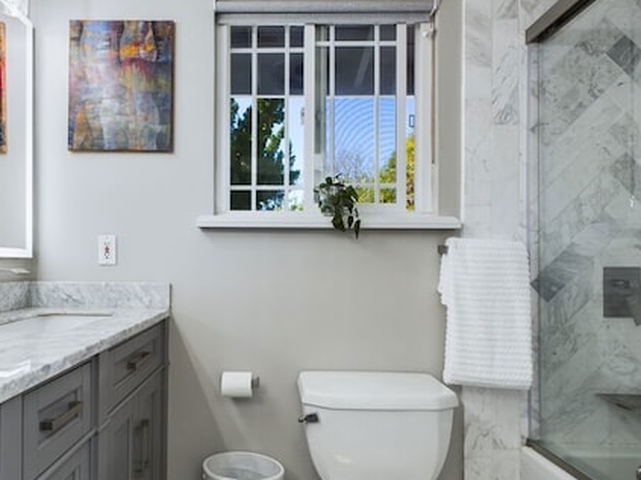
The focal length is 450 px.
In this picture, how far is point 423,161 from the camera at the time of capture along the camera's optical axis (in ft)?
6.14

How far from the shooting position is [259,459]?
1.56m

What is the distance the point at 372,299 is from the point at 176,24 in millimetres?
1271

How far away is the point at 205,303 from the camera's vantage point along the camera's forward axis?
5.43 ft

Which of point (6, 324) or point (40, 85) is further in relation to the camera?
point (40, 85)

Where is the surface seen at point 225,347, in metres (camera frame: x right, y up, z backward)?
(-0.37, -0.41, -1.65)

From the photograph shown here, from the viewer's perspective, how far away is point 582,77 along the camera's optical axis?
1771 millimetres

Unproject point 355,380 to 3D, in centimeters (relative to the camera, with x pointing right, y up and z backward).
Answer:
(11, -48, -152)

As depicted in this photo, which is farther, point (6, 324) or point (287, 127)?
point (287, 127)

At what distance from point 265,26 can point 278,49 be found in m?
0.10

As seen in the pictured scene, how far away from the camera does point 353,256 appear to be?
1.73 meters

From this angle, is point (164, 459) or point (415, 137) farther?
point (415, 137)

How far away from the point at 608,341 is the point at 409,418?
0.77 meters

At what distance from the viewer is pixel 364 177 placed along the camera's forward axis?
6.08 feet

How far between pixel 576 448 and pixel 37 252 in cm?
208

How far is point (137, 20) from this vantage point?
1.70 meters

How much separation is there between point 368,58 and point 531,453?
5.27ft

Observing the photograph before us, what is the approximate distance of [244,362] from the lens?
1.65 meters

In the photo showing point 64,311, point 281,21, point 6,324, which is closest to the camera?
point 6,324

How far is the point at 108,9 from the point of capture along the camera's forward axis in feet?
5.56

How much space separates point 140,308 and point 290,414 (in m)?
0.70

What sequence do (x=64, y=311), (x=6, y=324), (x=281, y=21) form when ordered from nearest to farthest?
(x=6, y=324) < (x=64, y=311) < (x=281, y=21)

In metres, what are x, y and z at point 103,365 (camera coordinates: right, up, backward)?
(-0.51, -0.30, -0.98)
